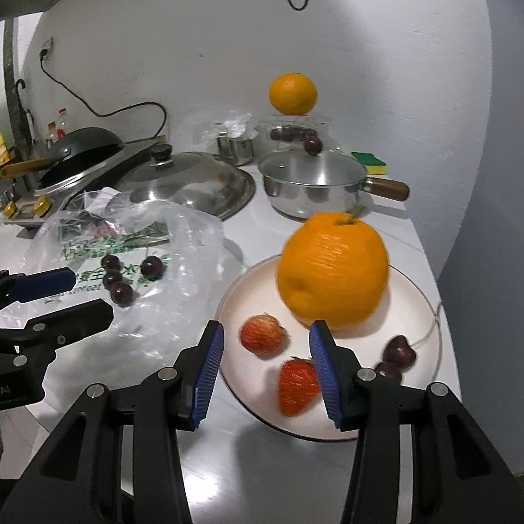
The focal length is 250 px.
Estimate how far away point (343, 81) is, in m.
0.460
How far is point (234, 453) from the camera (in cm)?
13.9
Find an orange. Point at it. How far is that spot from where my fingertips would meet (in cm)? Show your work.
Where the fingertips would meet: at (268, 329), depth ~ 12.9 cm
Orange: at (331, 270), depth ~ 16.1 cm
Forward = object depth - fingertip depth = 16.1 - 12.9 = 3.2 cm
Right of the fingertips ~ 4.2 cm
Down from the fingertips ~ -3.0 cm
Total distance = sqrt(forward**2 + right**2 + down**2) = sqrt(3.2**2 + 4.2**2 + (-3.0)**2) = 6.1 cm
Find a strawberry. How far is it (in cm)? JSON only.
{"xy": [298, 379], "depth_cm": 14.9}
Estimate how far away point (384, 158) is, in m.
0.555
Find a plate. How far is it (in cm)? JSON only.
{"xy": [404, 311], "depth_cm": 20.6}
